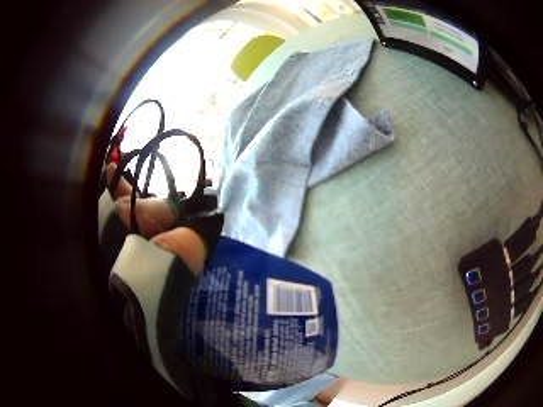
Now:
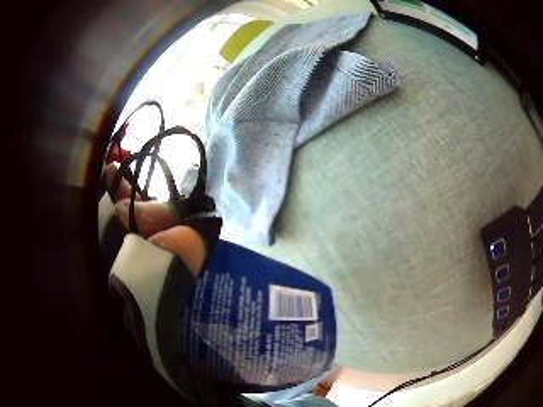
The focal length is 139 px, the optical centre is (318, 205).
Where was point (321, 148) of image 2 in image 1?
[328, 191]
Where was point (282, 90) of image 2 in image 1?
[296, 138]
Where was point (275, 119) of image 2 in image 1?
[291, 163]
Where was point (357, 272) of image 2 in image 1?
[356, 290]
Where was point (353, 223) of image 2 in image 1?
[353, 252]
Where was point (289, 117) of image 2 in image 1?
[302, 163]
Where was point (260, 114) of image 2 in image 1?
[277, 157]
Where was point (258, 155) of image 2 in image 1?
[276, 190]
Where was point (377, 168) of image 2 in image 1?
[372, 210]
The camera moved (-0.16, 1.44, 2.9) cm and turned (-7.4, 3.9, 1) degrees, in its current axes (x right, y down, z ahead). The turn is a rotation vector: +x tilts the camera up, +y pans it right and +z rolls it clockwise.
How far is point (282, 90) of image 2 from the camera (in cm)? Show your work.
Same point in image 1: (296, 138)
Lens distortion: too large to triangulate
Depth ≈ 8.7 cm
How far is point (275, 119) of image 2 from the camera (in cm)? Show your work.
Same point in image 1: (291, 163)
Lens distortion: too large to triangulate
Depth ≈ 11.0 cm
